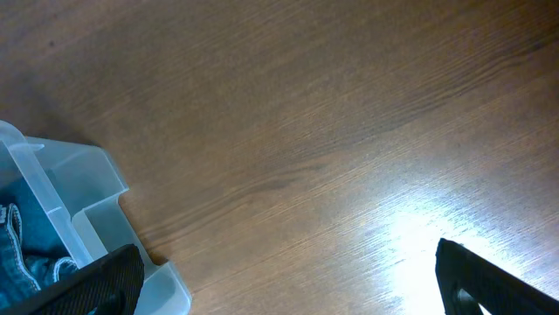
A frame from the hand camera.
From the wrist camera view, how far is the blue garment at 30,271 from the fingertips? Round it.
42 cm

